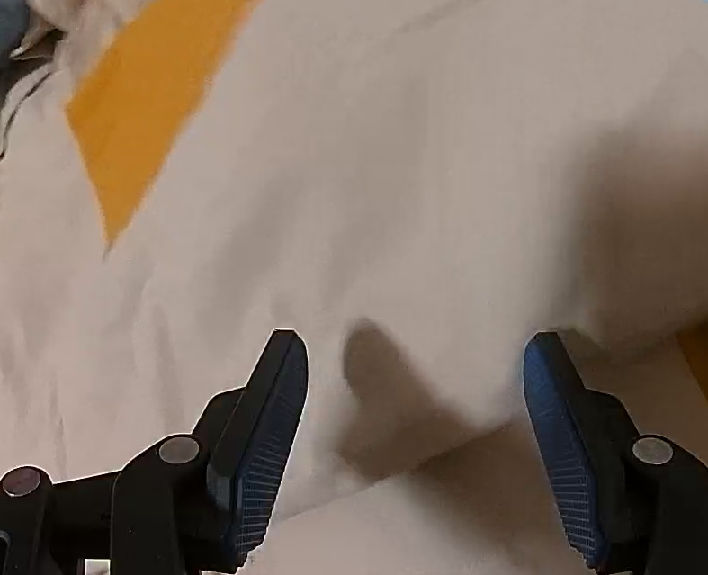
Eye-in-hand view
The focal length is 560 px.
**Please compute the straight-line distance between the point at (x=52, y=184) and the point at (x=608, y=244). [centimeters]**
around 23.8 cm

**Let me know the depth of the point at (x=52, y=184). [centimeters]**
around 23.6 cm

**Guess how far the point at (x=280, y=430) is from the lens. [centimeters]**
around 9.9 cm

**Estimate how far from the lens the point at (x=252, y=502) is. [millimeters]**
around 80 mm

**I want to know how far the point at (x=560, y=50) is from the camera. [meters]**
around 0.120 m

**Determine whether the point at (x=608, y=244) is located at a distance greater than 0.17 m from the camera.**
no

